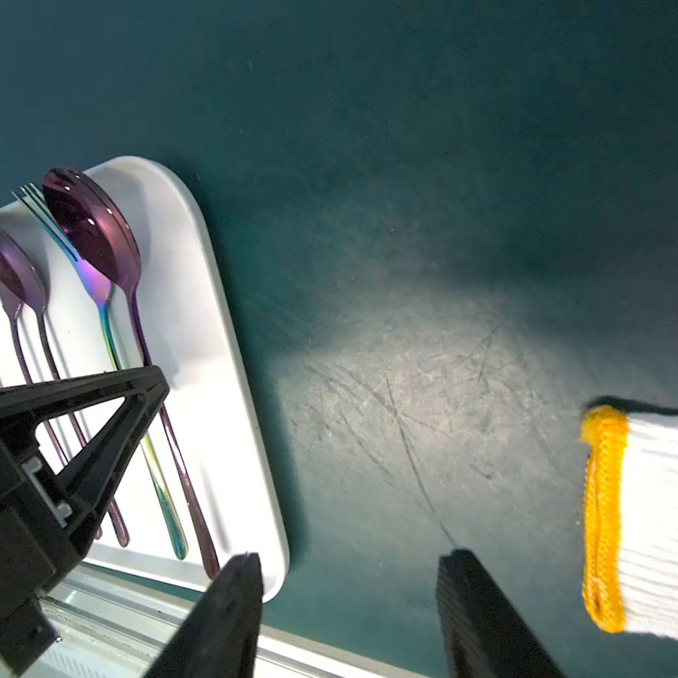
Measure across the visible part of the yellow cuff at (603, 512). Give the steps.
Physical size ≈ 7.7 cm
Edges: (601, 628), (605, 406)
Size in the image = √((605 - 601)² + (628 - 406)²) = 222 px
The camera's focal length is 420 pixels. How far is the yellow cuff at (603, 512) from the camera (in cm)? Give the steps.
Distance from the camera = focal length · physical size / size in the image = 420 · 7.7 / 222 = 14.6 cm
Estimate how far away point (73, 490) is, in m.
0.163
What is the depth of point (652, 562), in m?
0.140
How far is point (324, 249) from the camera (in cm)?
16.8
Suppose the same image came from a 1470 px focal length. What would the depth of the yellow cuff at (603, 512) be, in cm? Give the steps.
Distance from the camera = focal length · physical size / size in the image = 1470 · 7.7 / 222 = 51.0 cm
